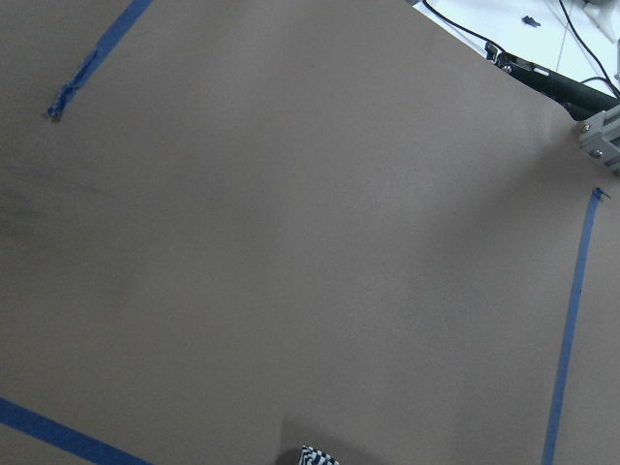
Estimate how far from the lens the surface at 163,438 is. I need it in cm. 24.1 cm
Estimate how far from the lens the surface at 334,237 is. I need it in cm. 30.9 cm
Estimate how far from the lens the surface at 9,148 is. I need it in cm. 25.4 cm
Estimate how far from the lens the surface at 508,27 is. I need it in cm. 60.3 cm
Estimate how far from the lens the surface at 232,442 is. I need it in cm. 25.2 cm
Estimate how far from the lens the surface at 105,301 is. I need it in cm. 25.0 cm
